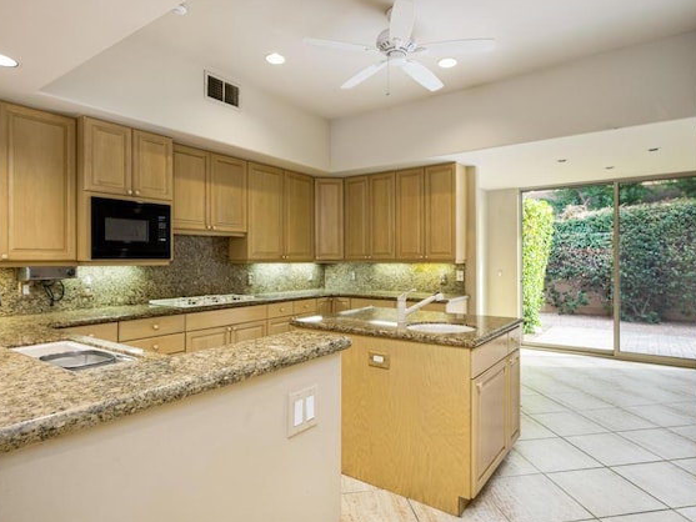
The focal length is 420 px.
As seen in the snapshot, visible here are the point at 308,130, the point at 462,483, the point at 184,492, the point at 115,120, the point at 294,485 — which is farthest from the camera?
the point at 308,130

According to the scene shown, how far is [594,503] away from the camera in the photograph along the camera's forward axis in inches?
87.6

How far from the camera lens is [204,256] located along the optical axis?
443 centimetres

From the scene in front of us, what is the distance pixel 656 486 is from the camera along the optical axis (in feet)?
7.78

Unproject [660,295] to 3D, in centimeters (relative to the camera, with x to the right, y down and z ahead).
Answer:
(385, 42, 502)

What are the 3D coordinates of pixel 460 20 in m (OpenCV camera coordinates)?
(0.78, -1.67, 2.88)

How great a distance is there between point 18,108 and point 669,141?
5.10 m

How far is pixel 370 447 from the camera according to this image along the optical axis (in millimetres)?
2439

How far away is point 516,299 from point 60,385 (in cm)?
581

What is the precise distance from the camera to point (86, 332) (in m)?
2.88

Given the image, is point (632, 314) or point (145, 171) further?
point (632, 314)

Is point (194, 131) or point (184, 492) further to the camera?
point (194, 131)

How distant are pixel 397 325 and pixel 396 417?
0.52 metres

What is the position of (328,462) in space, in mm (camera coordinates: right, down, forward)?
(-63, 647, 1342)

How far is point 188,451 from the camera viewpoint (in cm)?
96

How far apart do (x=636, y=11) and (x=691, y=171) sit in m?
3.04

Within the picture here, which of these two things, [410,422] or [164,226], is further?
[164,226]

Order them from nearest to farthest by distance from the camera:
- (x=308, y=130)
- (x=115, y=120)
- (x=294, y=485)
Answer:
(x=294, y=485)
(x=115, y=120)
(x=308, y=130)

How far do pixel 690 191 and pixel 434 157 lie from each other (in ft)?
10.8

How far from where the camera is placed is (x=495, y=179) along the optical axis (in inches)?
211

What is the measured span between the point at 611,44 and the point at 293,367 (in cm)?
356

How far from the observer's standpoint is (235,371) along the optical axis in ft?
3.37

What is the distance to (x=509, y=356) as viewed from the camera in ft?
8.41
